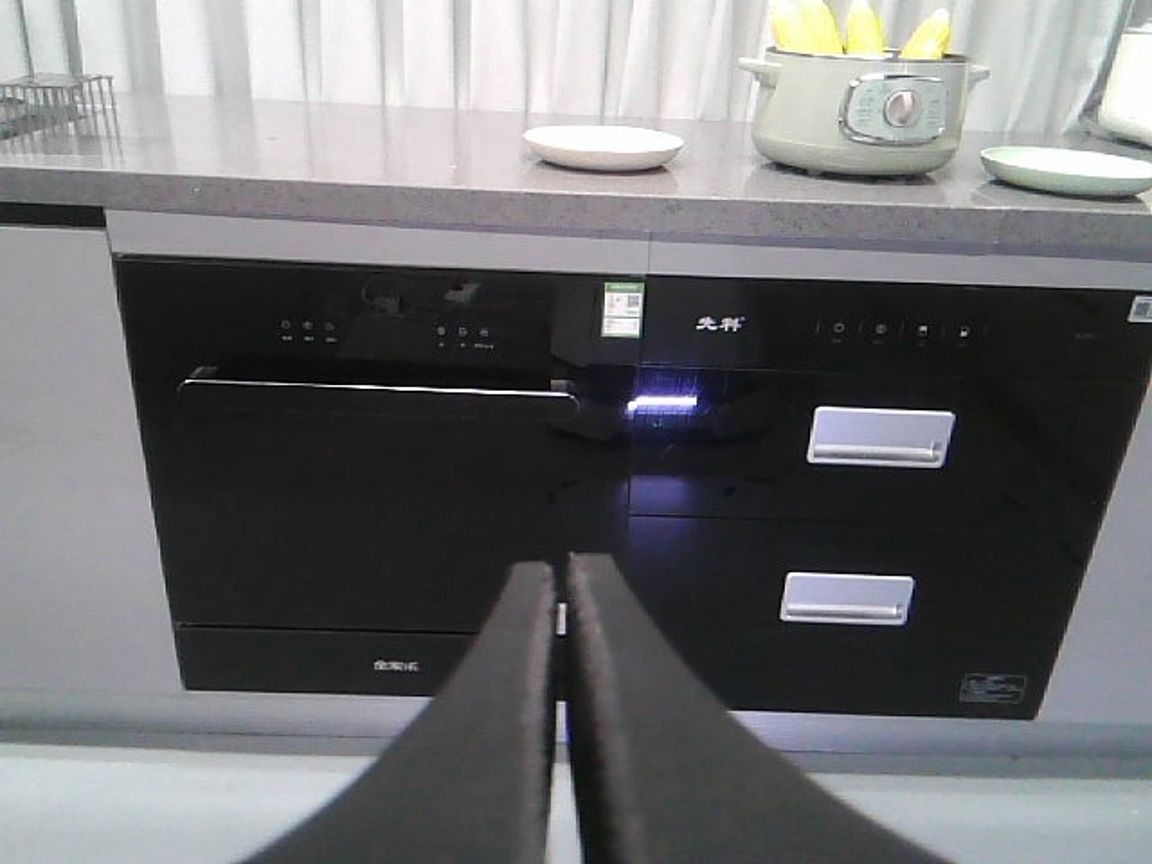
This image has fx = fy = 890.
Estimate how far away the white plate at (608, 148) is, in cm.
103.9
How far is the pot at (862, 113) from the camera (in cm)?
98.6
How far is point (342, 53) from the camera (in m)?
1.47
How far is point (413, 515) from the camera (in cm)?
109.3
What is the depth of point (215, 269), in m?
0.97
